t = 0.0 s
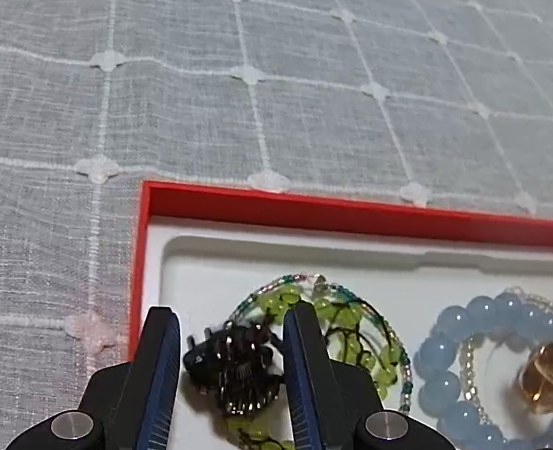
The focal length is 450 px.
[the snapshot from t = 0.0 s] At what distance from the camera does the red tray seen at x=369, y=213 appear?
approximately 16cm
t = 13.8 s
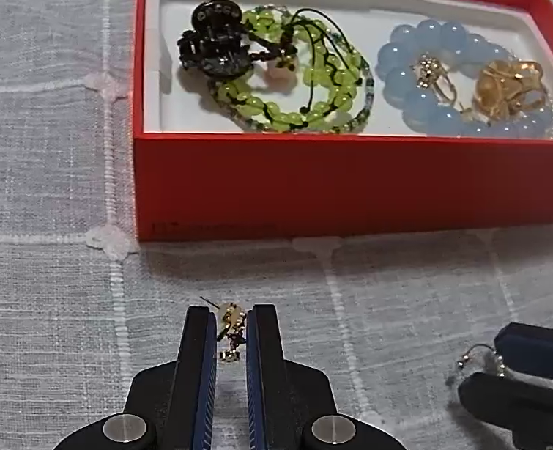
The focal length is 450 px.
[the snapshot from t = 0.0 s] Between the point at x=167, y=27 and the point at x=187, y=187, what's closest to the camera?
the point at x=187, y=187
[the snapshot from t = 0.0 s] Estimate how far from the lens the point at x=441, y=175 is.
approximately 26cm
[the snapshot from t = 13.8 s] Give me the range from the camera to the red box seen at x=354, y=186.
approximately 16cm
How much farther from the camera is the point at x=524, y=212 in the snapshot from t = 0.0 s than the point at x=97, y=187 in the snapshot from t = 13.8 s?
8cm
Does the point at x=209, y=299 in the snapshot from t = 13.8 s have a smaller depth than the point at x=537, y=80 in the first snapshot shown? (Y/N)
Y
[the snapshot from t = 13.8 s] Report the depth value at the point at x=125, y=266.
approximately 17cm
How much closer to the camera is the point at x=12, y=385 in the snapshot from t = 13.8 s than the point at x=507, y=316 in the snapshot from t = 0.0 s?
3cm
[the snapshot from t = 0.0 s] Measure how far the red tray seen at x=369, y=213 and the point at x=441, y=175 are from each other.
approximately 12cm
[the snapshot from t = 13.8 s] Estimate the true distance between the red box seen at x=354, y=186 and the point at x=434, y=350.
approximately 6cm
